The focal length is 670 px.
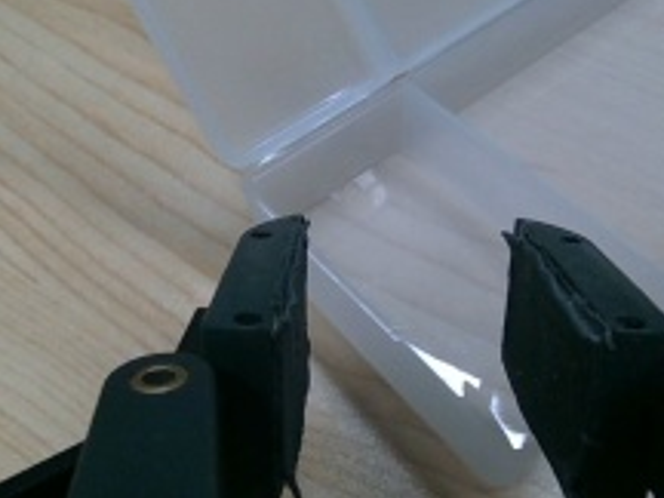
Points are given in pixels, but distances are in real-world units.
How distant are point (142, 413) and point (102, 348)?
71mm

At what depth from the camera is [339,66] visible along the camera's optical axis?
0.160 meters

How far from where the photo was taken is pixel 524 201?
14.5cm

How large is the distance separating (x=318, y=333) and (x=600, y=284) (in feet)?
0.209

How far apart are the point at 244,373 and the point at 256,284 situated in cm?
1.2

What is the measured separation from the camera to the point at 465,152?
0.152 m

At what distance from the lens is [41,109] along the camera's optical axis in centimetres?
16.8

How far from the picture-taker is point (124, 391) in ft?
0.221

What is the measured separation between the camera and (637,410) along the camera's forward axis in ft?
0.233

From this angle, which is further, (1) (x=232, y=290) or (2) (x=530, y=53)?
(2) (x=530, y=53)

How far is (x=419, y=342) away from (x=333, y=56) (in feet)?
0.243

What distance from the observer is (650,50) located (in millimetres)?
171

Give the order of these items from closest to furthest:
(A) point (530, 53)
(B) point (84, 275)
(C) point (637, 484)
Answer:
(C) point (637, 484) → (B) point (84, 275) → (A) point (530, 53)

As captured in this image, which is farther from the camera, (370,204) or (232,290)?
(370,204)

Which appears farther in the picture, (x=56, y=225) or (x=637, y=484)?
(x=56, y=225)

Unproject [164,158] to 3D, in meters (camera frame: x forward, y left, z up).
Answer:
(0.157, 0.039, 0.021)

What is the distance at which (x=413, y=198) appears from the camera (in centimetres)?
14.7

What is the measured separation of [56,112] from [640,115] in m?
0.143

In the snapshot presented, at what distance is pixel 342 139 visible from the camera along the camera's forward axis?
153mm

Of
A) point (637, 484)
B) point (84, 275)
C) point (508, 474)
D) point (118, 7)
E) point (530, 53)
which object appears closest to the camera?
point (637, 484)

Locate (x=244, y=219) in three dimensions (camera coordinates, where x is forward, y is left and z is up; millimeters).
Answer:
(146, 19, 6)

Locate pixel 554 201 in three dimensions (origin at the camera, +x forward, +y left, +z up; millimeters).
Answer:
(144, -49, 10)
